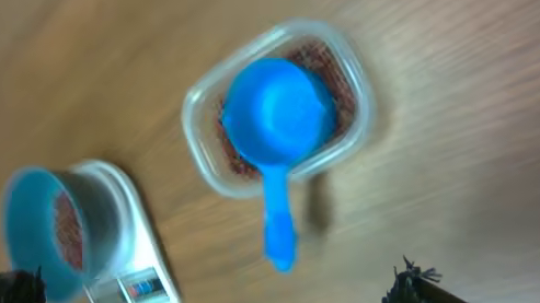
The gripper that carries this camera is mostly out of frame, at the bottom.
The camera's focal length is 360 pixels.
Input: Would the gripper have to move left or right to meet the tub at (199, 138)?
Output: Left
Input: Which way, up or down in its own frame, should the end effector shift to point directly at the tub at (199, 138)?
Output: Down
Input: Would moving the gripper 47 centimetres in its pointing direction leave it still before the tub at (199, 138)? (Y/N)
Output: N
